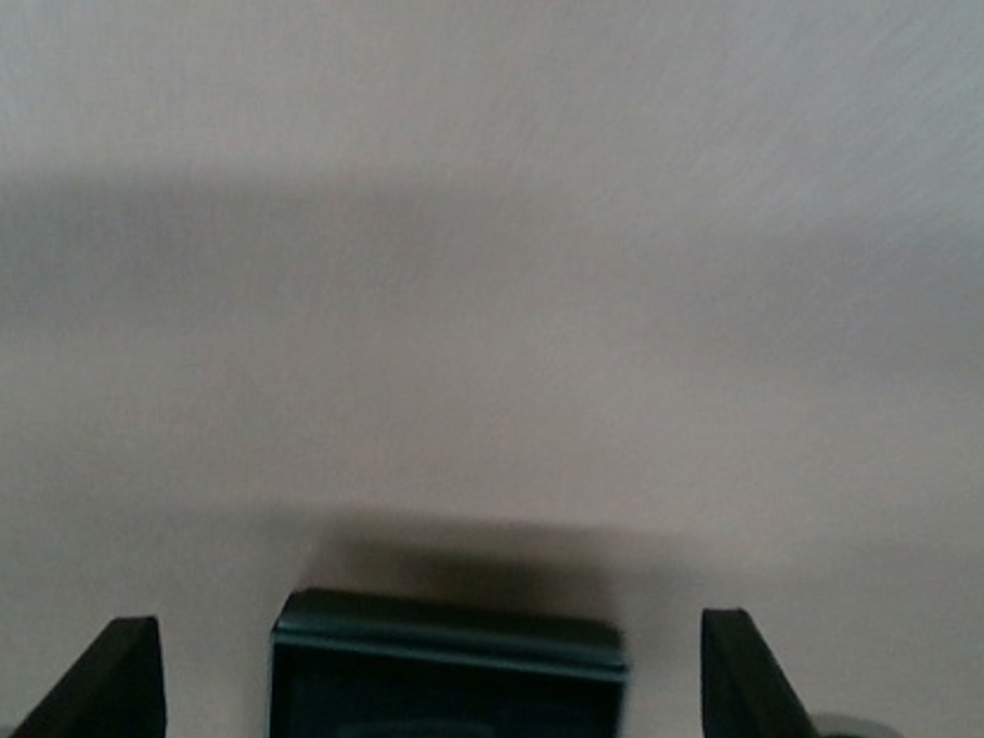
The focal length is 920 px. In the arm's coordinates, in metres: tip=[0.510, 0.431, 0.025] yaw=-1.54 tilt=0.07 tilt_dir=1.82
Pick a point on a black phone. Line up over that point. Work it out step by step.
Black phone: pixel (448, 732)
Going straight down, the gripper lands at: (449, 564)
Error right in the picture ≈ 0.000 m
Error up in the picture ≈ -0.028 m
Picture right, in the arm's axes = (cos(yaw), sin(yaw)) = (cos(-1.54), sin(-1.54)) = (0.031, -1.000)
Picture up, in the arm's axes = (-sin(yaw), cos(yaw)) = (1.000, 0.031)
Move = error right × picture right + error up × picture up = 0.000 × (0.031, -1.000) + (-0.028) × (1.000, 0.031) = (-0.028, -0.001) m
Target = tip + move = (0.510, 0.431) + (-0.028, -0.001) = (0.482, 0.430) m
Distance to move = √((-0.028)² + (-0.001)²) = 0.028 m
Lined up before the move (within 0.02 m)? 0.028 ≥ 0.02, so no
